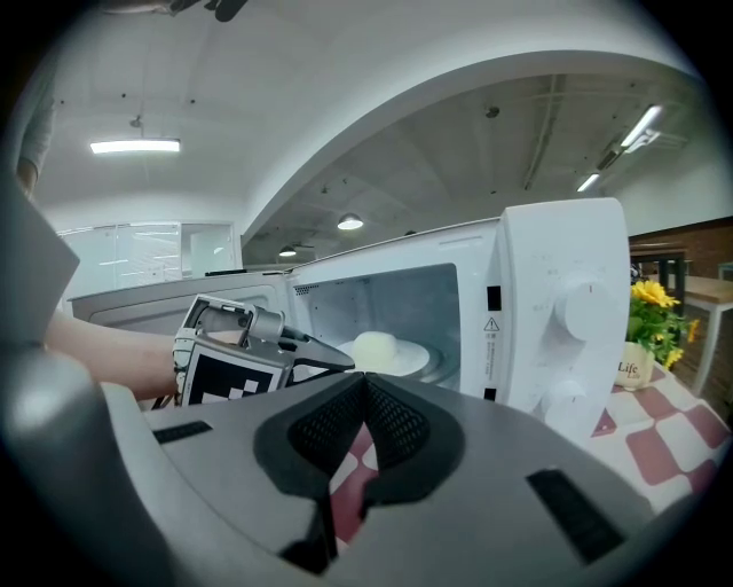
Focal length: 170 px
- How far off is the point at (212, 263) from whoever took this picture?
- Approximately 244.9 cm.
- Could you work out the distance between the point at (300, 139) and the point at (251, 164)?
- Approximately 177.7 cm.
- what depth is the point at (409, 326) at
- Approximately 47.2 cm.
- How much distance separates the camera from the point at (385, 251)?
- Approximately 19.2 cm.
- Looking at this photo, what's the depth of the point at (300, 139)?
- Approximately 142.7 cm.
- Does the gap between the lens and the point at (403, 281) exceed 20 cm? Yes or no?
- Yes.
